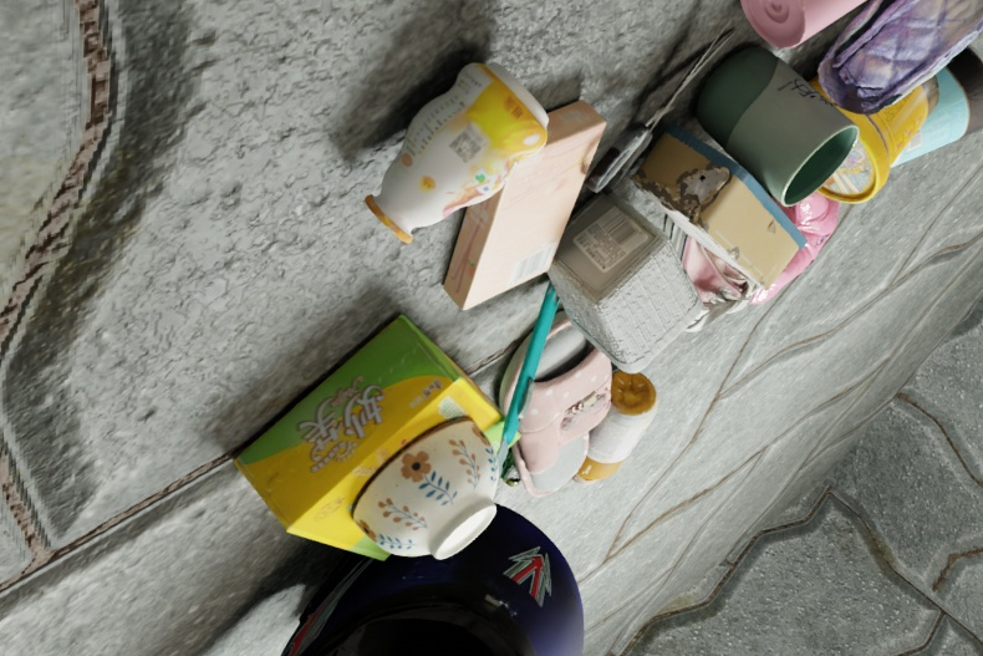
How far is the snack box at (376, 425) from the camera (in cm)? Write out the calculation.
Endpoints: (282, 526), (463, 371)
Real size ≈ 18.3 cm
Size in pixels = sqrt((463 - 282)^2 + (526 - 371)^2) = 238 px
Focal length ≈ 1140 px
Depth = focal length * real size / size in pixels = 1140 * 18.3 / 238 = 87.7 cm
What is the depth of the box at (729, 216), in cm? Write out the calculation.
Endpoints: (650, 146), (790, 262)
Real size ≈ 14.6 cm
Size in pixels = sqrt((790 - 650)^2 + (262 - 146)^2) = 182 px
Depth = focal length * real size / size in pixels = 1140 * 14.6 / 182 = 91.5 cm
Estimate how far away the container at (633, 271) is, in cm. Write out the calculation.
Endpoints: (572, 216), (682, 332)
Real size ≈ 12.7 cm
Size in pixels = sqrt((682 - 572)^2 + (332 - 216)^2) = 160 px
Depth = focal length * real size / size in pixels = 1140 * 12.7 / 160 = 90.5 cm
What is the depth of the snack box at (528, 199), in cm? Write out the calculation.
Endpoints: (564, 105), (478, 305)
Real size ≈ 15.0 cm
Size in pixels = sqrt((564 - 478)^2 + (305 - 105)^2) = 218 px
Depth = focal length * real size / size in pixels = 1140 * 15.0 / 218 = 78.4 cm
